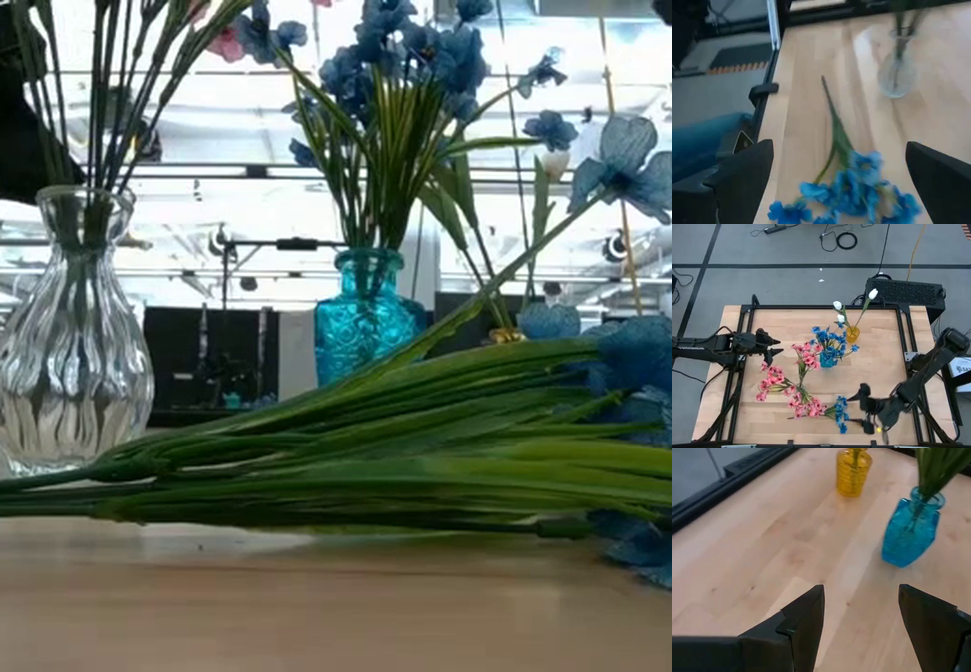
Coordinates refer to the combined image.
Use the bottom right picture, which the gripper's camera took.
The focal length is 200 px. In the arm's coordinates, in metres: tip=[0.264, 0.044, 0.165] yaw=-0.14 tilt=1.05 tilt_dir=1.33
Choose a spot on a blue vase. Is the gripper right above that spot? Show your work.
Blue vase: pixel (909, 535)
Going straight down, the gripper lands at: (826, 669)
Gap right in the image ~ 0.102 m
Gap up in the image ~ 0.162 m
Image right, in the arm's axes = (cos(yaw), sin(yaw)) = (cos(-0.14), sin(-0.14)) = (0.990, -0.140)
Image up, in the arm's axes = (-sin(yaw), cos(yaw)) = (0.140, 0.990)
Move = gap right * image right + gap up * image up = 0.102 * (0.990, -0.140) + 0.162 * (0.140, 0.990) = (0.124, 0.146) m
New position = tip + move = (0.264, 0.044) + (0.124, 0.146) = (0.388, 0.190) m
Length of the move = sqrt(0.124**2 + 0.146**2) = 0.192 m
Lined up (within 0.02 m)? 0.192 >= 0.02, so no
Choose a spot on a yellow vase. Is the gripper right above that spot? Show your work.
Yellow vase: pixel (850, 471)
Going straight down, the gripper lands at: (826, 669)
Gap right in the image ~ 0.023 m
Gap up in the image ~ 0.352 m
Image right, in the arm's axes = (cos(yaw), sin(yaw)) = (cos(-0.14), sin(-0.14)) = (0.990, -0.140)
Image up, in the arm's axes = (-sin(yaw), cos(yaw)) = (0.140, 0.990)
Move = gap right * image right + gap up * image up = 0.023 * (0.990, -0.140) + 0.352 * (0.140, 0.990) = (0.072, 0.345) m
New position = tip + move = (0.264, 0.044) + (0.072, 0.345) = (0.336, 0.389) m
Length of the move = sqrt(0.072**2 + 0.345**2) = 0.352 m
Lined up (within 0.02 m)? 0.352 >= 0.02, so no
